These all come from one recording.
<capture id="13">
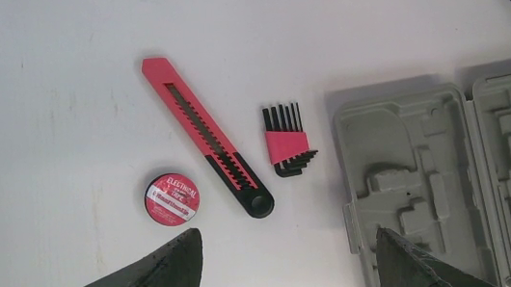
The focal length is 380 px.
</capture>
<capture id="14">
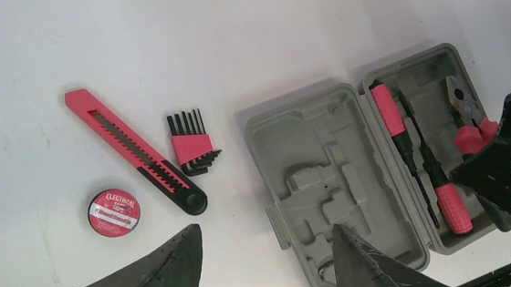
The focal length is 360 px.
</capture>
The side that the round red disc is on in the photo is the left.
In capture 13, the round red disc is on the left.
